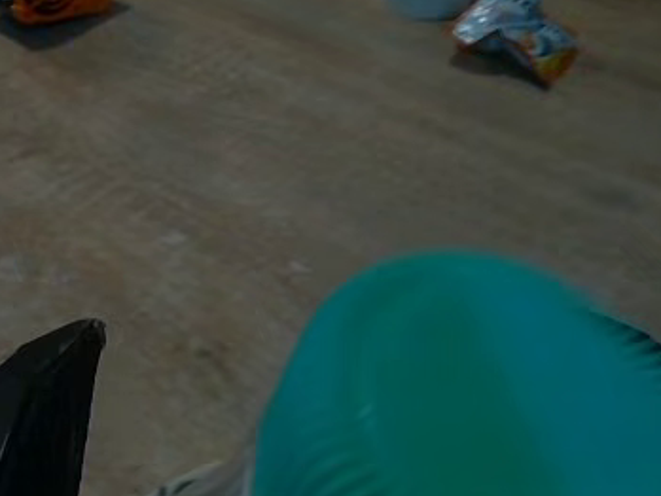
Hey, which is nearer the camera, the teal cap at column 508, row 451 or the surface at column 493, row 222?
teal cap at column 508, row 451
